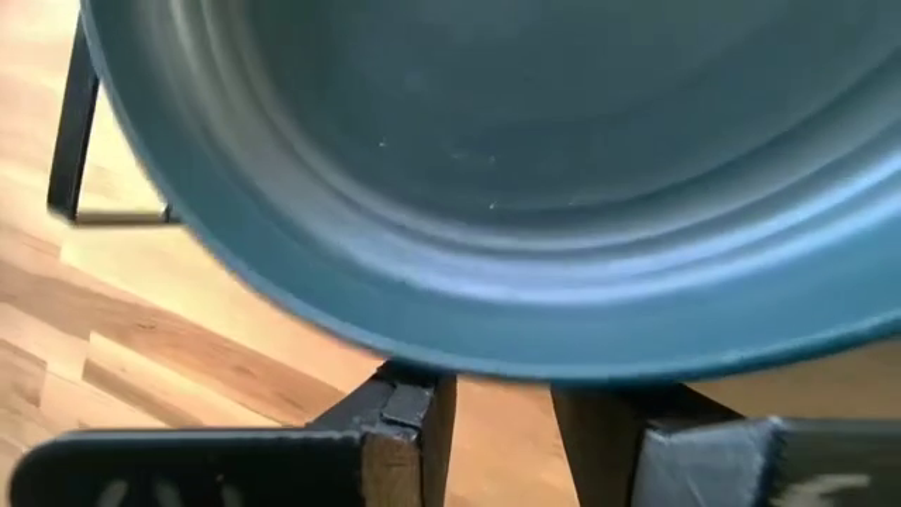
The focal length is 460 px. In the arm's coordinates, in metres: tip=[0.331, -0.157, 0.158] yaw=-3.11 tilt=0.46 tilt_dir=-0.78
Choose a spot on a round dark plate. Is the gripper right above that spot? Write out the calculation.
Round dark plate: pixel (370, 127)
Spot straight below the gripper: (572, 277)
Gap right in the picture ~ -0.034 m
Gap up in the picture ~ 0.050 m
Picture right, in the arm's axes = (cos(yaw), sin(yaw)) = (cos(-3.11), sin(-3.11)) = (-1.000, -0.032)
Picture up, in the arm's axes = (-sin(yaw), cos(yaw)) = (0.032, -1.000)
Move = gap right * picture right + gap up * picture up = -0.034 * (-1.000, -0.032) + 0.050 * (0.032, -1.000) = (0.036, -0.049) m
New position = tip + move = (0.331, -0.157) + (0.036, -0.049) = (0.367, -0.206) m
Length of the move = sqrt(0.036**2 + (-0.049)**2) = 0.061 m
Lined up (within 0.02 m)? 0.061 >= 0.02, so no
